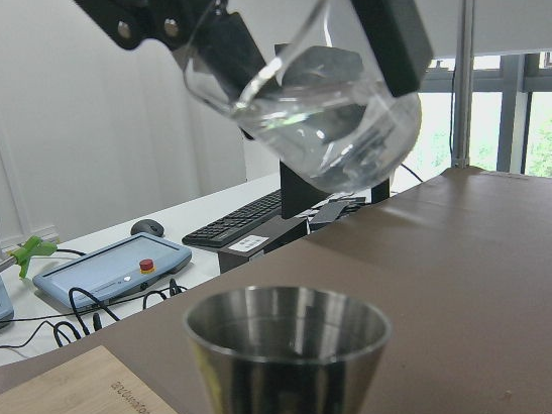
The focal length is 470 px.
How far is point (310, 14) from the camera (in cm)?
12.2
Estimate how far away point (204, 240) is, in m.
1.141
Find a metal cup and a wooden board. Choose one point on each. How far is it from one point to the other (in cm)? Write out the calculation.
Metal cup: pixel (281, 389), depth ≈ 9.2 cm
Wooden board: pixel (88, 412), depth ≈ 47.6 cm
Offset across the image ≈ 22.4 cm
Depth offset = 47.6 − 9.2 = 38.4 cm
Straight-line distance = √(offset across the image² + depth offset²) = √(22.4² + 38.4²) = 44.5 cm
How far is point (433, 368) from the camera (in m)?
0.506
